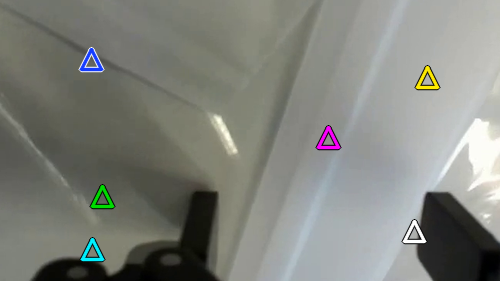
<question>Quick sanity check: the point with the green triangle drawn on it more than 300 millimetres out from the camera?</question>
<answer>No.</answer>
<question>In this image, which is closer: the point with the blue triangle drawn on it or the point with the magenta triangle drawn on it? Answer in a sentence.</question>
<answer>The nearer one is the point with the blue triangle drawn on it.</answer>
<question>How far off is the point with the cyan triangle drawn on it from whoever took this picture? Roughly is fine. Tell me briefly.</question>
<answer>162 millimetres or so.</answer>
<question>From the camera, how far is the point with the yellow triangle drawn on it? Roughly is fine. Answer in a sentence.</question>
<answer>The depth is 163 millimetres.</answer>
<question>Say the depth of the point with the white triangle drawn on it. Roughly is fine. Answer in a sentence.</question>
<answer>Its depth is about 203 millimetres.</answer>
